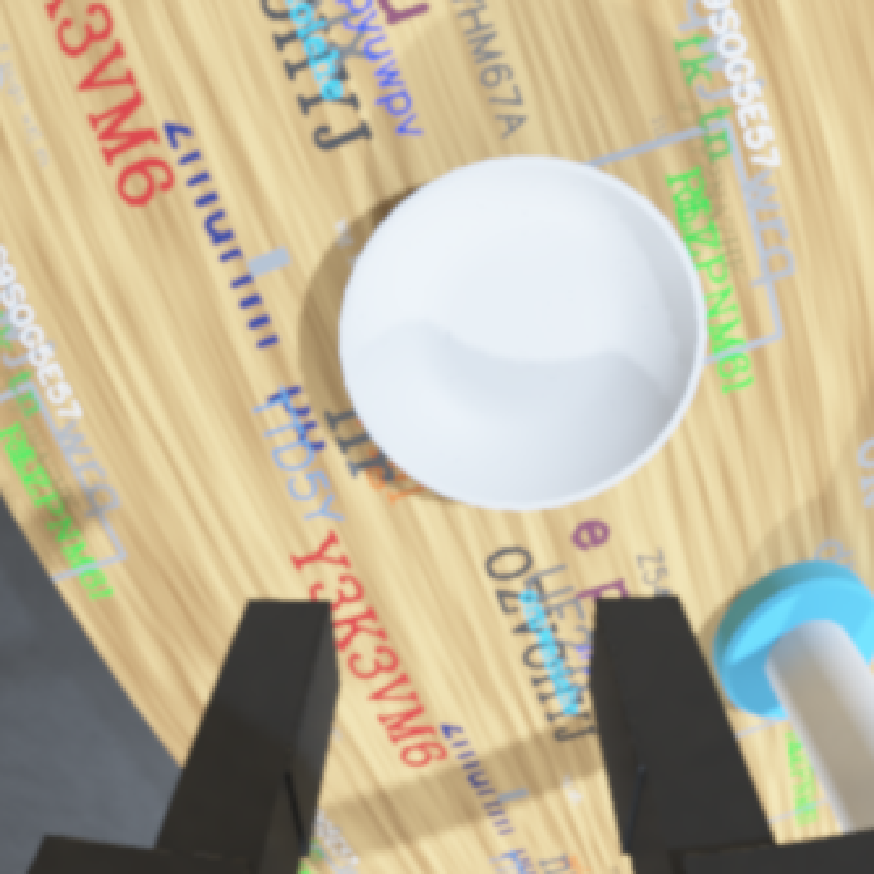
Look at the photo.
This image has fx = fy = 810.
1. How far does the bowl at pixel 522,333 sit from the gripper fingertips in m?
0.225 metres
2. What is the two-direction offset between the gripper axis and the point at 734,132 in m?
right by 0.109 metres, then up by 0.067 metres
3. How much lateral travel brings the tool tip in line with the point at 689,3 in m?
right by 0.088 metres
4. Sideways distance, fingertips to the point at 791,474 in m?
right by 0.154 metres
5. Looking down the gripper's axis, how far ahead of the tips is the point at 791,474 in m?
0.230 metres
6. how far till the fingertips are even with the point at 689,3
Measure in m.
0.227 metres
